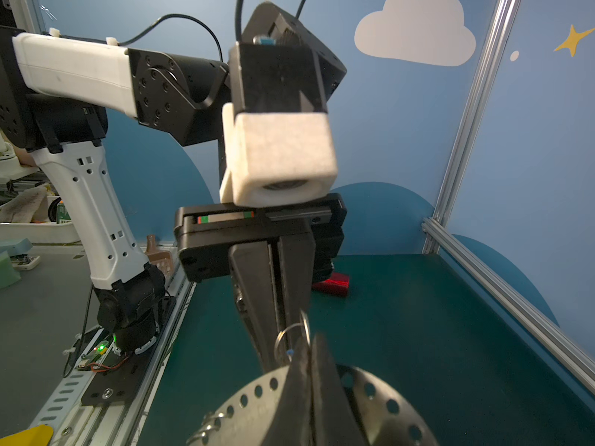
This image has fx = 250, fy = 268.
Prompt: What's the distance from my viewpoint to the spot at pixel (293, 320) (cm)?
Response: The depth is 13.1cm.

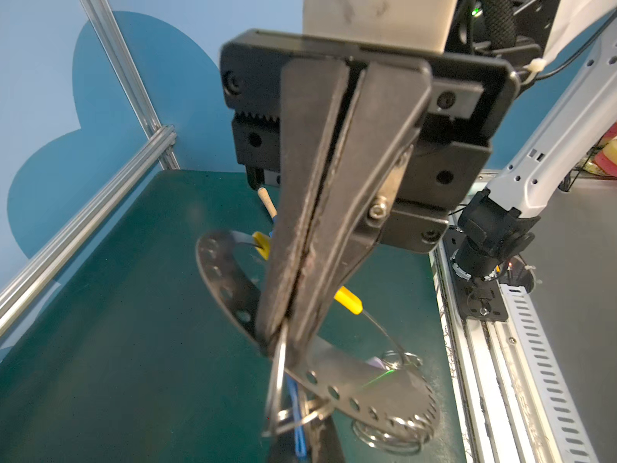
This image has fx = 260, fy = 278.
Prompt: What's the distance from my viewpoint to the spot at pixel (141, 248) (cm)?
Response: The depth is 53.1cm.

